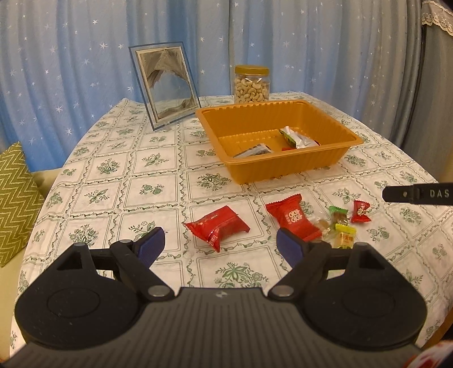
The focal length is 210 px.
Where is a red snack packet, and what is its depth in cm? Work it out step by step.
Location: (218, 226)
Edge pixels: (199, 238), (236, 213)
Size in the image = sqrt((236 - 199)^2 + (238 - 213)^2) = 45 px
Actual size: about 5.1 cm
Distance from the camera = focal length * actual size / size in the image = 210 * 5.1 / 45 = 23.8 cm
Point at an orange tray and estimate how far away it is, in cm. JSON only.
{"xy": [286, 167], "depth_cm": 32.3}
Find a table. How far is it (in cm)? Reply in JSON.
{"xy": [158, 181], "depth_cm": 34.1}
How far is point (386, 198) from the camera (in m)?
0.20
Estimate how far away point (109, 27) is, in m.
0.55
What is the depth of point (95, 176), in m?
0.36
